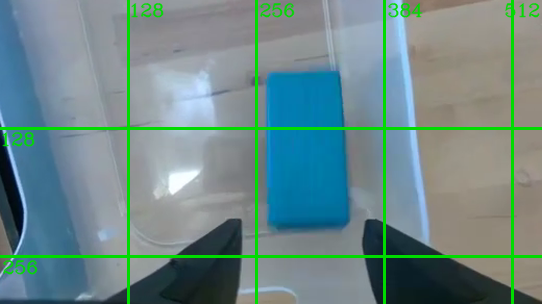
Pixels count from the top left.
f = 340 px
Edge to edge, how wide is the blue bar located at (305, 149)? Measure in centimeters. 3.1 centimetres
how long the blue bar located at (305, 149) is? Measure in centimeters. 6.3 centimetres
